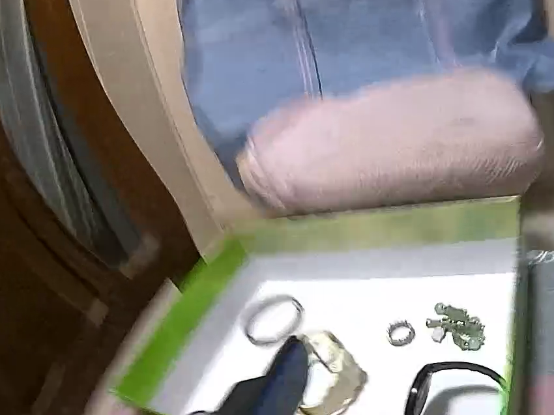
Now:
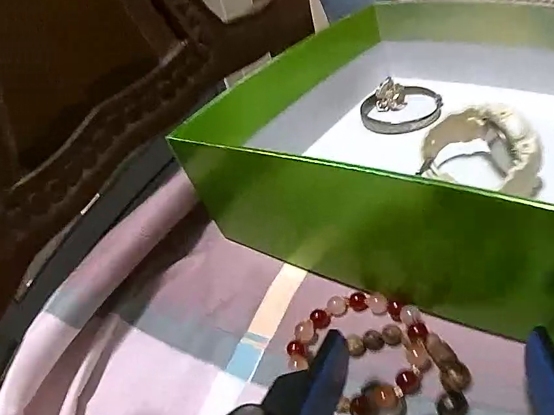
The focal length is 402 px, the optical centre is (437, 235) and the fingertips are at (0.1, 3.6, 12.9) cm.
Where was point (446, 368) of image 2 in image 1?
out of view
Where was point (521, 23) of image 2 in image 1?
[343, 233]
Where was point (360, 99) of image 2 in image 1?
[244, 311]
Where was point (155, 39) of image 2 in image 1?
[76, 299]
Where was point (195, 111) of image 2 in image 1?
[123, 353]
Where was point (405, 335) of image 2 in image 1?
out of view
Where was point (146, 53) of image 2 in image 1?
[74, 312]
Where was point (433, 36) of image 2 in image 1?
[287, 249]
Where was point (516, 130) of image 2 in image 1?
[327, 356]
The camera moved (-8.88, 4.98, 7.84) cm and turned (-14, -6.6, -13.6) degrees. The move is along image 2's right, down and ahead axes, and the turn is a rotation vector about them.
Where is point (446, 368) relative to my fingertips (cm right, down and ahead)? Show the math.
Match in image 1: out of view, so can't triangulate
Depth by eye ≈ 14.0 cm
Right of the camera ≈ 0.3 cm
Down from the camera ≈ 4.8 cm
Offset = (right, down, depth) - fingertips = (0.3, 4.8, 14.0) - (0.1, 3.6, 12.9) = (0.2, 1.2, 1.1) cm
Between the fingers? maybe
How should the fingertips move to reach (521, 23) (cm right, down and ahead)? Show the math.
Match in image 1: (343, 233)
Lens distortion: too large to triangulate
Depth by eye ≈ 24.7 cm
Right of the camera ≈ 5.8 cm
Down from the camera ≈ -14.7 cm
Offset = (right, down, depth) - fingertips = (5.8, -14.7, 24.7) - (0.1, 3.6, 12.9) = (5.7, -18.3, 11.8) cm
Between the fingers? no
